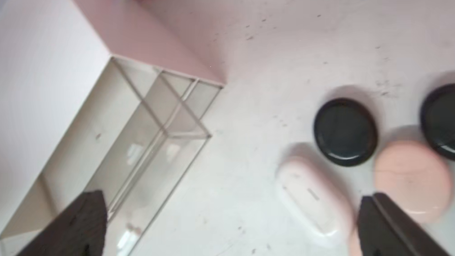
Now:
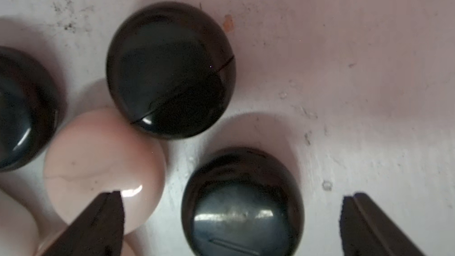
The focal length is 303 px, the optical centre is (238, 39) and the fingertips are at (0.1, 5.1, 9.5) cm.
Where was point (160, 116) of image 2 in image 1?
out of view
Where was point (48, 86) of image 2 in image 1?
[374, 123]
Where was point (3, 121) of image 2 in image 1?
[355, 136]
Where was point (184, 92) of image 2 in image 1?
out of view
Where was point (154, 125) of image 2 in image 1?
[452, 150]
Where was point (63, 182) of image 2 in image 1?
[391, 174]
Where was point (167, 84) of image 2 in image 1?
out of view
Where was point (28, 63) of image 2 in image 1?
[365, 109]
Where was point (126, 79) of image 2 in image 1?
[436, 120]
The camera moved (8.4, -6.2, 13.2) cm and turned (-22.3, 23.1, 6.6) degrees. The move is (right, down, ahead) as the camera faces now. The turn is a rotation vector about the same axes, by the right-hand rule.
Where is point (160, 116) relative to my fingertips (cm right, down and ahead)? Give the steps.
In image 1: out of view, so can't triangulate
Estimated depth ≈ 11.3 cm
Right of the camera ≈ -2.9 cm
Down from the camera ≈ 2.7 cm
From the fingertips = (right, down, depth) − fingertips = (-2.9, 2.7, 11.3) − (0.1, 5.1, 9.5) = (-3.0, -2.4, 1.8) cm
Would the fingertips close on that exact spot? no
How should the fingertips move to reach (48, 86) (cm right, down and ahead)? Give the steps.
In image 1: (374, 123)
Lens distortion: small
With the camera's turn undone = (374, 123) rotated by (22.3, -23.1, -6.6) degrees = (242, -8)
Parallax in x = 242 − 48 = 194 px
Pixels from centre = 242 − 238 = 4 px
Depth = (focal length × move right − pixels from centre × move ahead) ÷ parallax = (303 × 8.4 − 4 × 13.2) ÷ 194 = (2545.2 − 52.8) ÷ 194 = 2492.4 ÷ 194 = 12.8 cm
Right of the camera = (x − centre x) × depth ÷ focal length = (48 − 238) × 12.8 ÷ 303 = -8.0 cm
Down from the camera = (y − centre y) × depth ÷ focal length = (86 − 39) × 12.8 ÷ 303 = 2.0 cm
From the fingertips = (right, down, depth) − fingertips = (-8.0, 2.0, 12.8) − (0.1, 5.1, 9.5) = (-8.1, -3.1, 3.3) cm
Would the fingertips close on that exact spot? no
